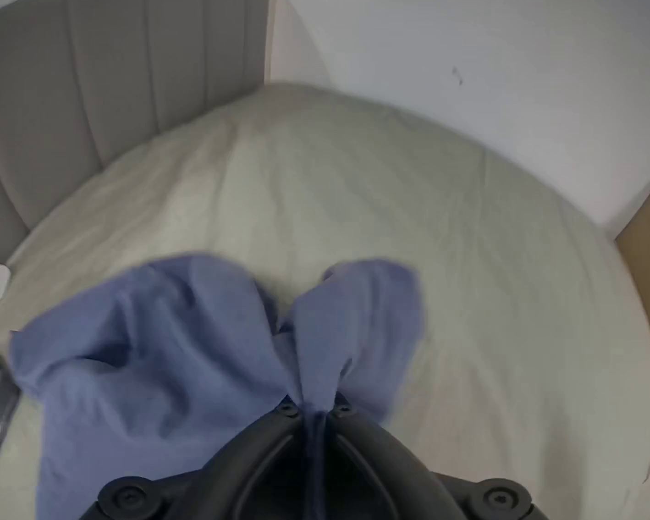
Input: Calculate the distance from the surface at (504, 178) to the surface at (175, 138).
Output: 0.737 m
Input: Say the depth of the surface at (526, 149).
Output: 0.639 m
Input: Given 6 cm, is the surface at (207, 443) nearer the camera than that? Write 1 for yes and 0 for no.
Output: 0
